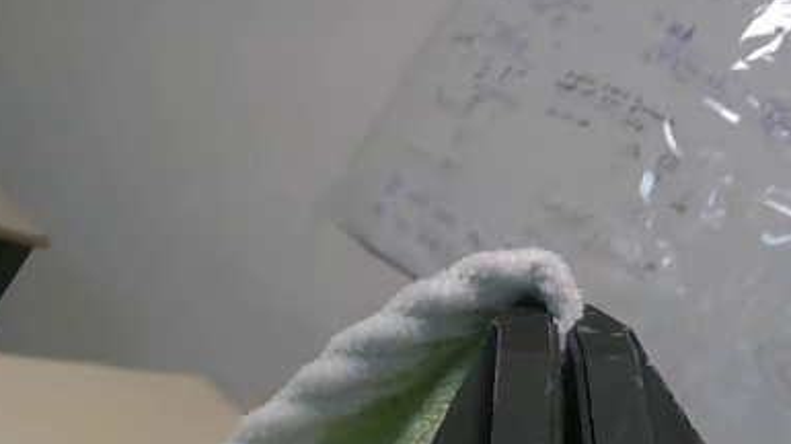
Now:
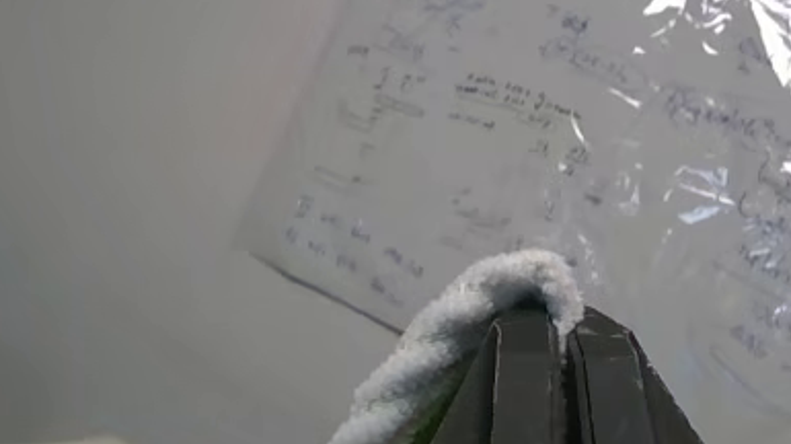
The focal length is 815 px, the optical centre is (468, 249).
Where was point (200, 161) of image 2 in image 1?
[299, 130]
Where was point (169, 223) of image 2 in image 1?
[263, 186]
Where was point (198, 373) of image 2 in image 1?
[273, 332]
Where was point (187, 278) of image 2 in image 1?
[274, 241]
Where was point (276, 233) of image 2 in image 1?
[363, 207]
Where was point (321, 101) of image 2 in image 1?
[421, 85]
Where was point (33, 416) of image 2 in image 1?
[116, 354]
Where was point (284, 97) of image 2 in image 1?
[386, 78]
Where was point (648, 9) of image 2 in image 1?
[755, 25]
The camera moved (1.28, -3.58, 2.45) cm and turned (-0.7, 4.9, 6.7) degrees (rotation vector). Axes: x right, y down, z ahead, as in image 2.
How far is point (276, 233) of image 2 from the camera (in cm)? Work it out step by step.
Same point in image 1: (363, 207)
Lens distortion: small
Without the rotation = (363, 207) rotated by (0.7, -4.9, -6.7) degrees = (286, 213)
Shift in y = 213 - 233 = -20 px
Pixels from centre = 213 - 249 = -36 px
Depth = (focal length * move down - pixels from centre * move ahead) / shift = (815 * (-3.58) - (-36) * 2.45) / (-20) = (-2917.7 - (-88.2)) / (-20) = -2829.5 / (-20) = 141.5 cm
